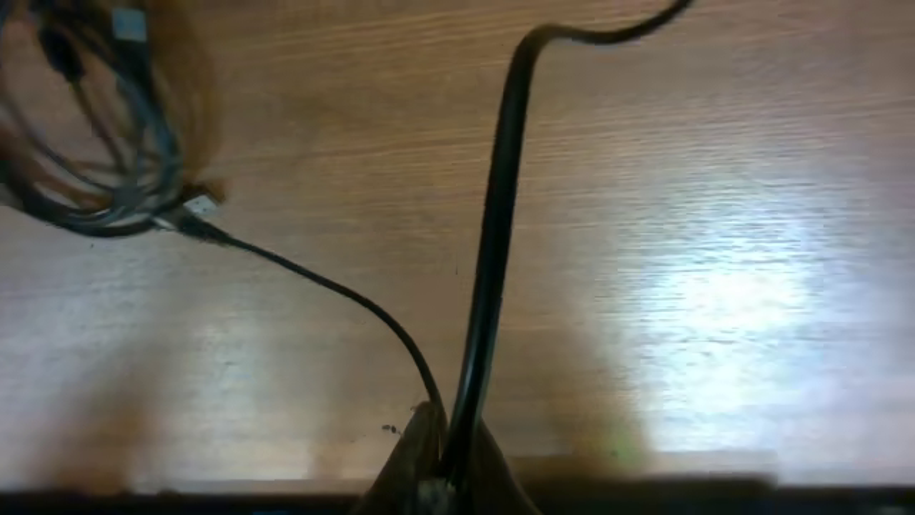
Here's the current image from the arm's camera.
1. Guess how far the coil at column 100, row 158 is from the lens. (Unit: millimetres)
242 mm.
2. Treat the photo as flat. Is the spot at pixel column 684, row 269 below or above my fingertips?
Above.
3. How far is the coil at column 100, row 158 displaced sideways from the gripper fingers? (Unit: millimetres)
187 mm to the left.
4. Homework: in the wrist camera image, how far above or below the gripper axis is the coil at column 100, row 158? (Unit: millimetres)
18 mm up.
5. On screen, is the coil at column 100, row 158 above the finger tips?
Yes.
